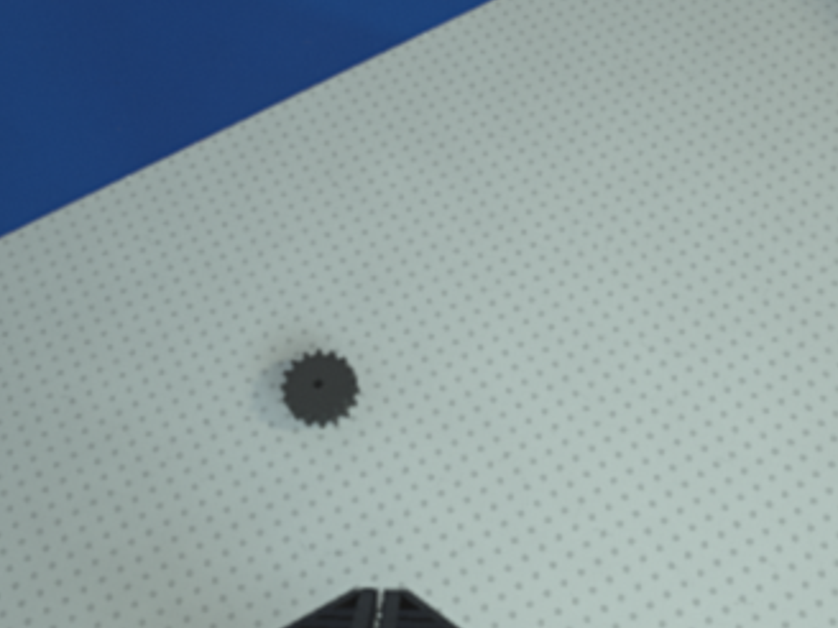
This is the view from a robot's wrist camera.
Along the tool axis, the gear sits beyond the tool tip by 12.2 inches.
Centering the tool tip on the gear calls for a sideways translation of 2.3 inches left.
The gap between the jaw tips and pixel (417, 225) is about 15.4 inches.
